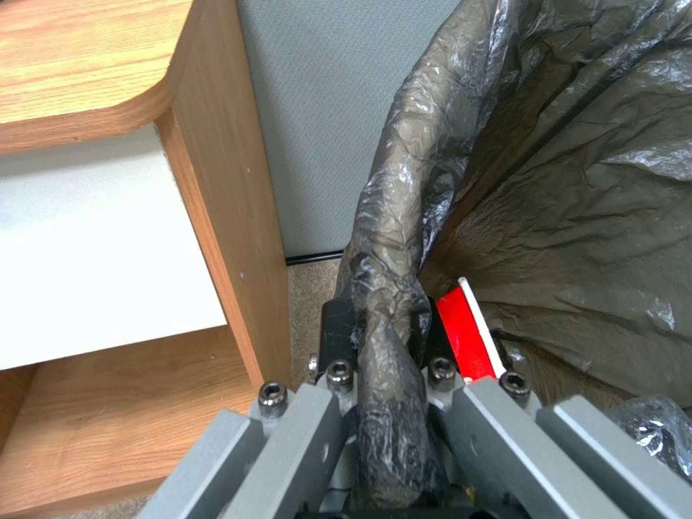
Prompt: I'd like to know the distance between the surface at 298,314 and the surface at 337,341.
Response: About 21.7 inches.

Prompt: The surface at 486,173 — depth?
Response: About 8.0 inches.

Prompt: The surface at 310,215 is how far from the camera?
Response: About 27.4 inches.

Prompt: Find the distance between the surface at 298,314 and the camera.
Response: About 25.9 inches.

